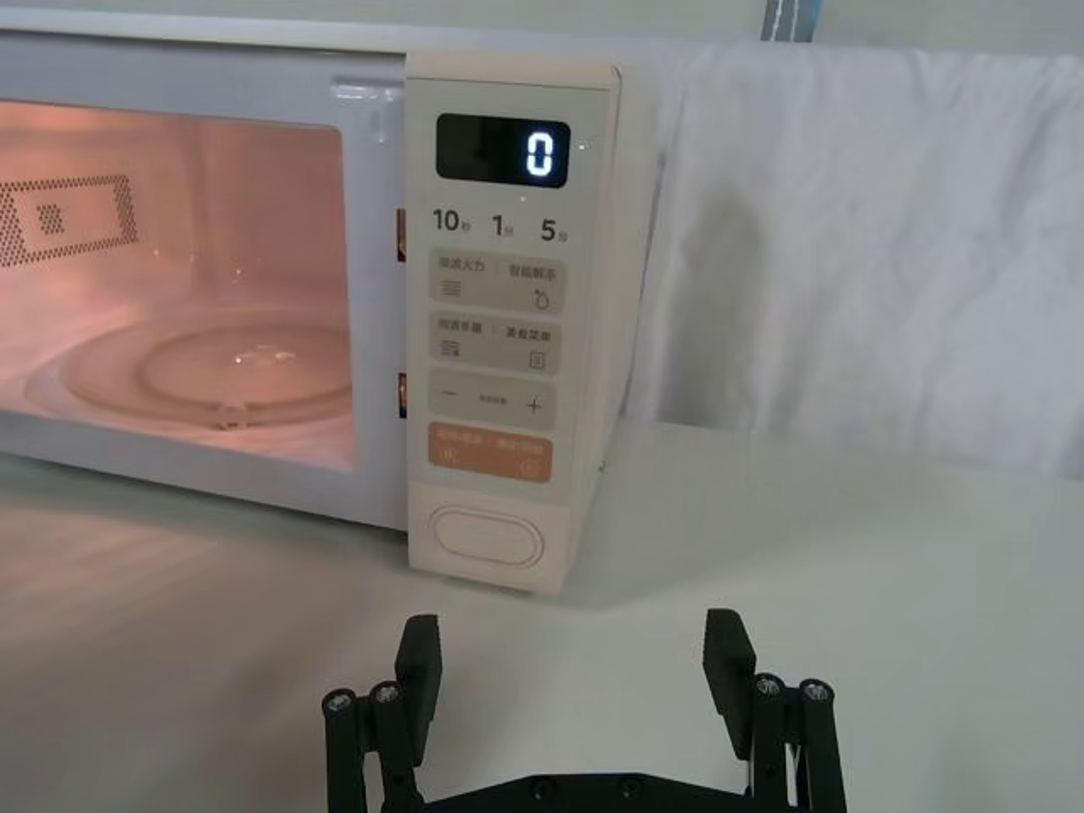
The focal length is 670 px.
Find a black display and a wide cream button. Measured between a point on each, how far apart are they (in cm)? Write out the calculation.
Black display: pixel (505, 151), depth ≈ 25.3 cm
Wide cream button: pixel (488, 539), depth ≈ 32.6 cm
Offset across the image ≈ 16.2 cm
Depth offset = 32.6 - 25.3 = 7.3 cm
Distance = sqrt(offset across the image^2 + depth offset^2) = sqrt(16.2^2 + 7.3^2) = 17.8 cm
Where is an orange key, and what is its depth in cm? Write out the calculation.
Position in the image: (492, 453)
Edge pixels: (429, 443), (552, 461)
Span in the image = sqrt((552 - 429)^2 + (461 - 443)^2) = 124 px
True span ≈ 5.8 cm
Depth = focal length * true span / span in the image = 670 * 5.8 / 124 = 31.3 cm
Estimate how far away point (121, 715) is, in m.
0.27
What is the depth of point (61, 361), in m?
0.47
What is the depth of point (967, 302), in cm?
56.7
